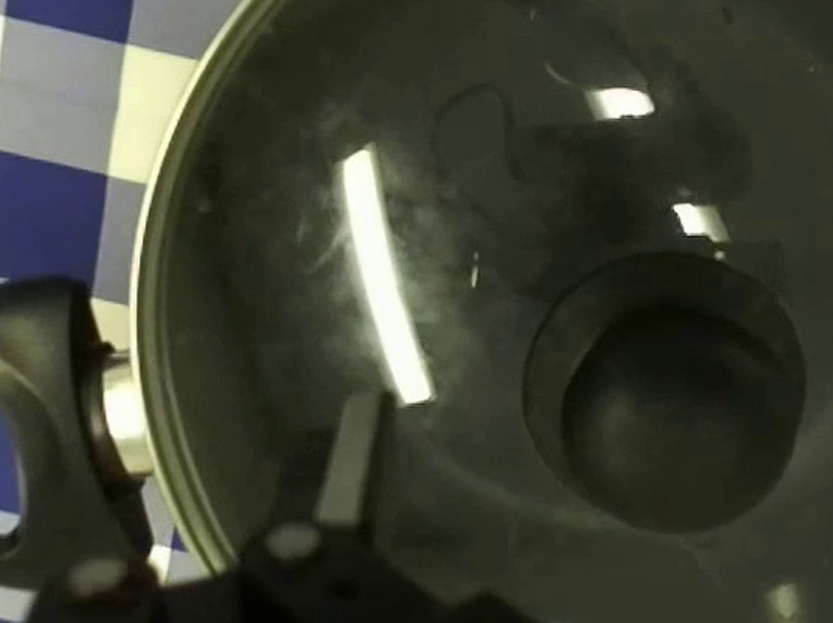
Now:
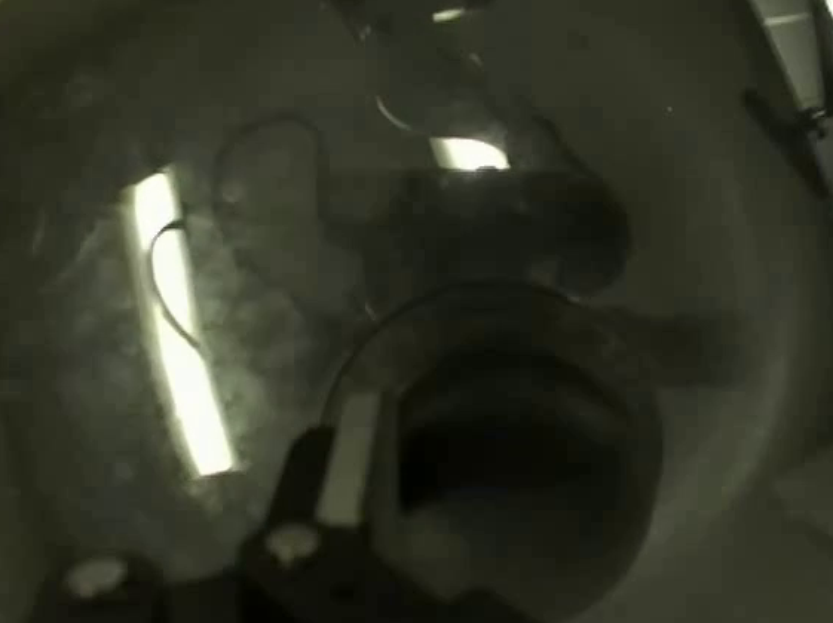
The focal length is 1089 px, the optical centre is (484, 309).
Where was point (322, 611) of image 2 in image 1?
on the gripper
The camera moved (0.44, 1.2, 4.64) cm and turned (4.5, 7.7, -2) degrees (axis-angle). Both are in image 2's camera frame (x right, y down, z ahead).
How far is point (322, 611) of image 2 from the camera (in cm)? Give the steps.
In image 1: it moves with the camera, so can't triangulate
Depth by eye ≈ 10.4 cm
